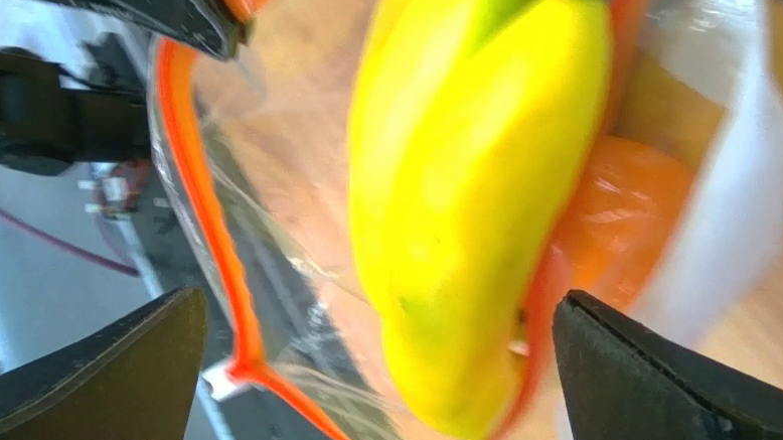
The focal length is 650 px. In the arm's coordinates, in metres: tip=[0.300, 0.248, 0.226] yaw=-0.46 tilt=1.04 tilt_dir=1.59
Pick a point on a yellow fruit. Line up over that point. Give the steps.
Yellow fruit: pixel (503, 137)
Going straight down, the gripper lands at: (402, 297)
Gap right in the image: about 0.031 m
Gap up in the image: about 0.036 m
Image right, in the arm's axes = (cos(yaw), sin(yaw)) = (cos(-0.46), sin(-0.46)) = (0.896, -0.444)
Image up, in the arm's axes = (-sin(yaw), cos(yaw)) = (0.444, 0.896)
Move = gap right * image right + gap up * image up = 0.031 * (0.896, -0.444) + 0.036 * (0.444, 0.896) = (0.044, 0.018) m
Target = tip + move = (0.300, 0.248) + (0.044, 0.018) = (0.344, 0.266) m
Distance to move = sqrt(0.044^2 + 0.018^2) = 0.048 m
Lined up before moving (within 0.02 m)? 0.048 >= 0.02, so no
